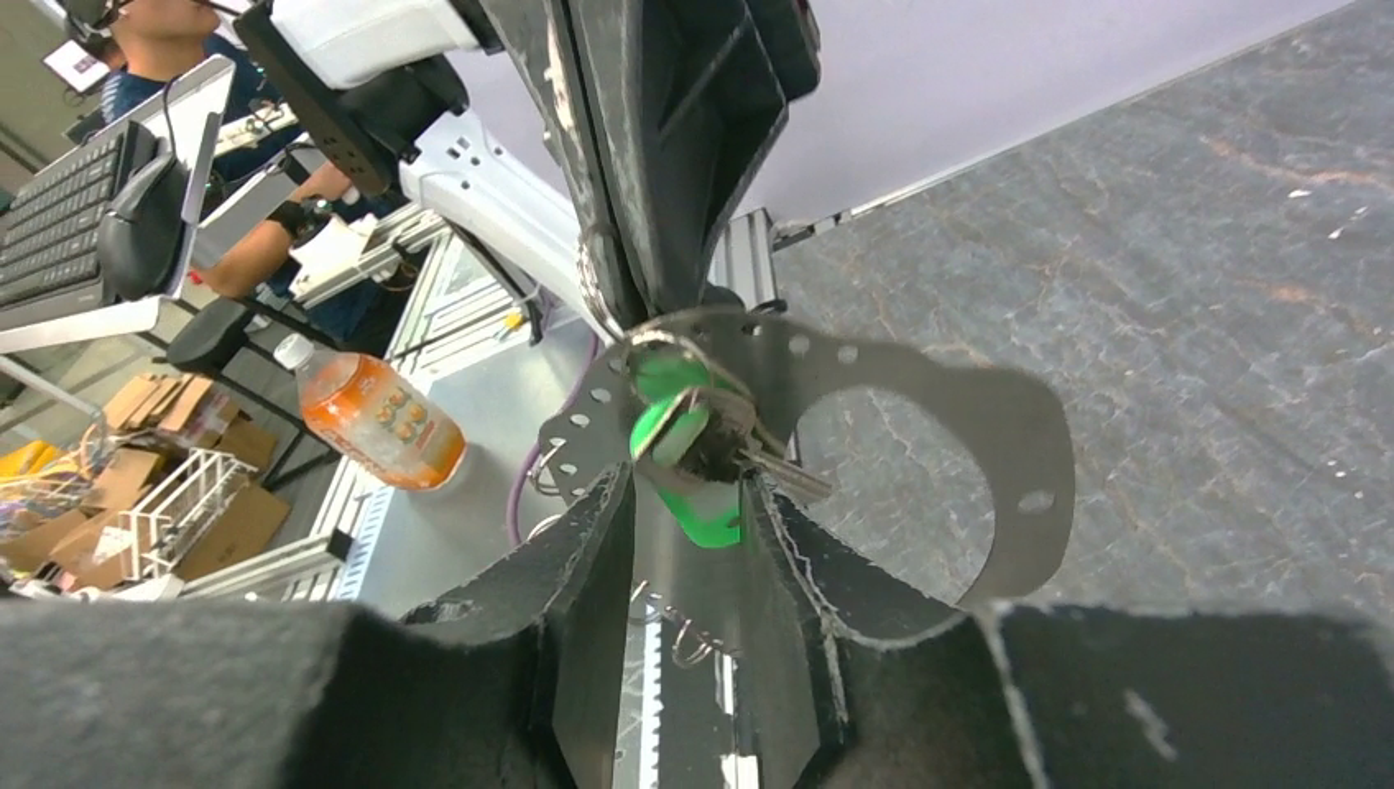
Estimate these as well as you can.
Q1. Can you see a green key? Reply YES or NO.
A1. YES

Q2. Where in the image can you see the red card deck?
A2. I don't see any red card deck in this image.

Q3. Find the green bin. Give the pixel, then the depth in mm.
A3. I don't see the green bin anywhere in the frame.

